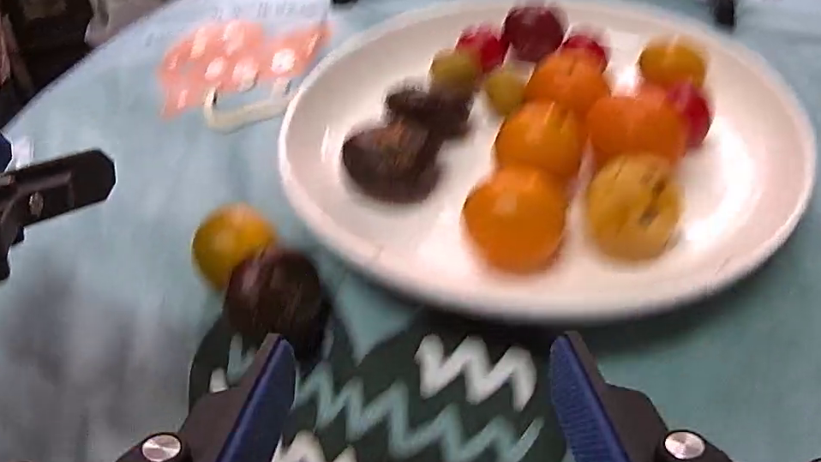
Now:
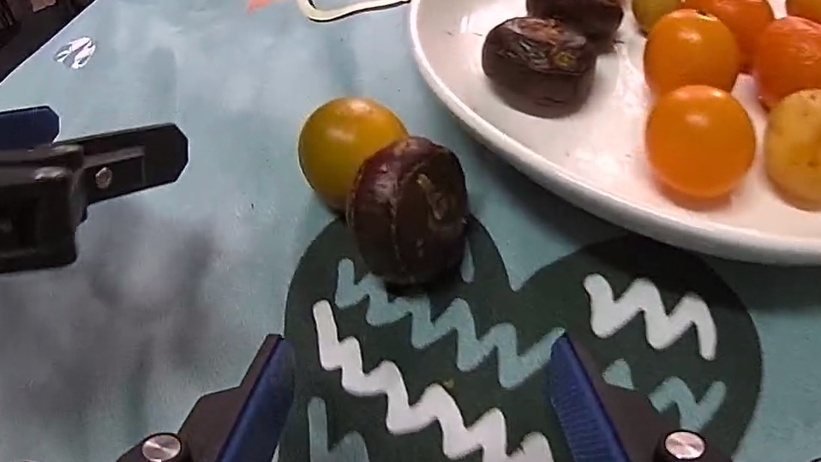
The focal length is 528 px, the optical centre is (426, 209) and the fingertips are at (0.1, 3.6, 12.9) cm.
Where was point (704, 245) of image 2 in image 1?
[511, 316]
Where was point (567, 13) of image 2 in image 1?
[415, 115]
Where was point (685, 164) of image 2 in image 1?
[498, 247]
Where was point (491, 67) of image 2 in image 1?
[347, 172]
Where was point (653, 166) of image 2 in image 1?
[478, 248]
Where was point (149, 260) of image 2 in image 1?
[85, 346]
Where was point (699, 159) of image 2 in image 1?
[510, 241]
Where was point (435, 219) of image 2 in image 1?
[289, 311]
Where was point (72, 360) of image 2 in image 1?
[29, 428]
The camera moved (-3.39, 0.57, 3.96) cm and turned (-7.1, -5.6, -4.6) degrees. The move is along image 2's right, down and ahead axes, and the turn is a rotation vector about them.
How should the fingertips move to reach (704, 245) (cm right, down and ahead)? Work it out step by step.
In image 1: (511, 316)
Lens distortion: too large to triangulate
Depth ≈ 12.0 cm
Right of the camera ≈ 7.0 cm
Down from the camera ≈ 0.9 cm
From the fingertips = (right, down, depth) - fingertips = (7.0, 0.9, 12.0) - (0.1, 3.6, 12.9) = (6.9, -2.7, -0.9) cm
If I closed now, would that point be between the fingertips? no
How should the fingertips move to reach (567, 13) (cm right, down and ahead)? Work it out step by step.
In image 1: (415, 115)
Lens distortion: too large to triangulate
Depth ≈ 20.0 cm
Right of the camera ≈ 5.8 cm
Down from the camera ≈ -8.0 cm
From the fingertips = (right, down, depth) - fingertips = (5.8, -8.0, 20.0) - (0.1, 3.6, 12.9) = (5.7, -11.6, 7.1) cm
If I closed now, would that point be between the fingertips? no
